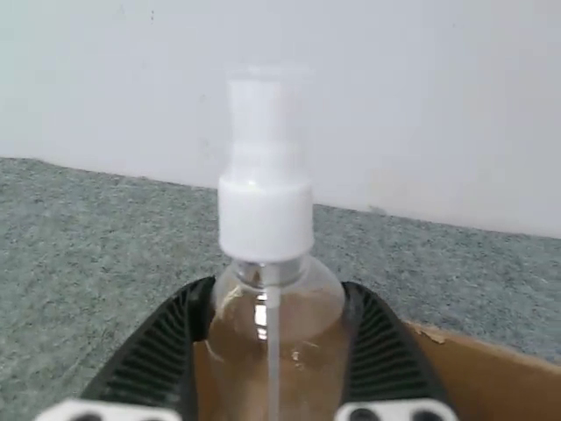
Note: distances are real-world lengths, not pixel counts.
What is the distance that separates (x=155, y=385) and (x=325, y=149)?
13.55 inches

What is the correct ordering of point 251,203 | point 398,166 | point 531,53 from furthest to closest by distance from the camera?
1. point 398,166
2. point 531,53
3. point 251,203

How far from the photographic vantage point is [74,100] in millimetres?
435

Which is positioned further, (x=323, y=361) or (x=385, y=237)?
(x=385, y=237)

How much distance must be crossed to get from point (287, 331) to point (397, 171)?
0.322 meters

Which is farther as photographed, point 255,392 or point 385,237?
point 385,237

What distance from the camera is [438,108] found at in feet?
1.178

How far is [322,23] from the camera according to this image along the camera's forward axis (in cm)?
33.8

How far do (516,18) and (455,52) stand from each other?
0.048m

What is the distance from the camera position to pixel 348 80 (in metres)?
0.361

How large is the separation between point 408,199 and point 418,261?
0.219 feet

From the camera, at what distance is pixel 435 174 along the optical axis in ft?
1.299

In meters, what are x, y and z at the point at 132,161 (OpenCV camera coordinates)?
(-0.182, -0.058, 0.464)

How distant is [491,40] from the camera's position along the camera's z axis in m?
0.319

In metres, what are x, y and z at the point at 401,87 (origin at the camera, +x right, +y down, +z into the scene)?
(0.101, -0.111, 0.355)

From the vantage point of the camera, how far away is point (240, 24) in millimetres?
352

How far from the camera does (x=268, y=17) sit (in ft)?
1.127

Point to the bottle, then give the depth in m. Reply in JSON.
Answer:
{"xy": [265, 220], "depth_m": 0.107}
